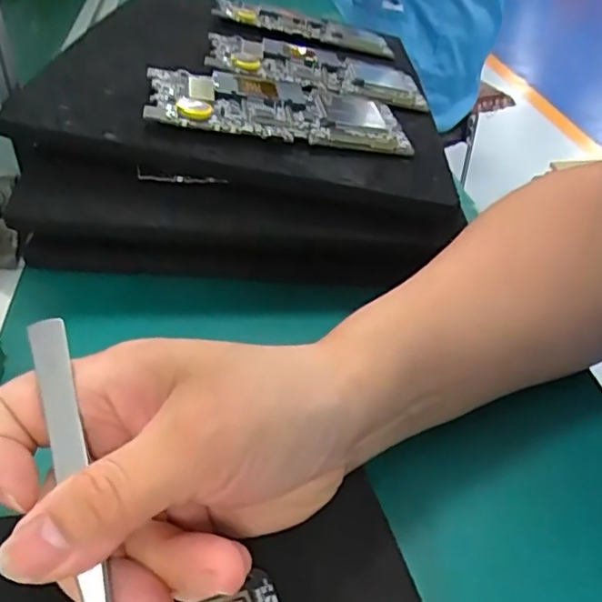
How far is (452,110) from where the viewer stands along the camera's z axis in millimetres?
1150

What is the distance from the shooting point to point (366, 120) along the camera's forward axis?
364 millimetres

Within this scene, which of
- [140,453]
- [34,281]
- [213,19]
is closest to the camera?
[140,453]

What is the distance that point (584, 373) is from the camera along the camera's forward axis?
11.40 inches

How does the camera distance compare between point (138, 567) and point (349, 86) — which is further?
point (349, 86)

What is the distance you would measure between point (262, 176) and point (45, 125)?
4.49 inches

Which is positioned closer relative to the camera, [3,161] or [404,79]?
[3,161]

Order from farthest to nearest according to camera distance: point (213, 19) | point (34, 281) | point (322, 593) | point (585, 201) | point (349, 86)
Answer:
1. point (213, 19)
2. point (349, 86)
3. point (34, 281)
4. point (585, 201)
5. point (322, 593)

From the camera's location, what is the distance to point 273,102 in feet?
1.174

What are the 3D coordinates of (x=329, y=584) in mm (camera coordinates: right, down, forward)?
(10, 99, 203)

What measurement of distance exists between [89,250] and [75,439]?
0.173 meters

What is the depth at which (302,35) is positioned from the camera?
494 mm

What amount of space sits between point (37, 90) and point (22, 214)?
8.4 centimetres

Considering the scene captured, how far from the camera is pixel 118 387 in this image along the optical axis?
0.178m

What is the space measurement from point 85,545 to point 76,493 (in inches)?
0.54

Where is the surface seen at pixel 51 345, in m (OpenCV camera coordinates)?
(-0.081, 0.014, 0.189)

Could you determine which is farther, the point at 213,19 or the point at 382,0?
the point at 382,0

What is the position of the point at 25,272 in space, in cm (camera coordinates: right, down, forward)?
(-15.7, -1.6, 33.4)

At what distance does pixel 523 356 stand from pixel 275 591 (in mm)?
144

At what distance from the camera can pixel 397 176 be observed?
0.332 m

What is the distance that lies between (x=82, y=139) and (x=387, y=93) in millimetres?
212

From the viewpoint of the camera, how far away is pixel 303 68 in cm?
41.4

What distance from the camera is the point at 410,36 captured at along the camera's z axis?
101.0 centimetres
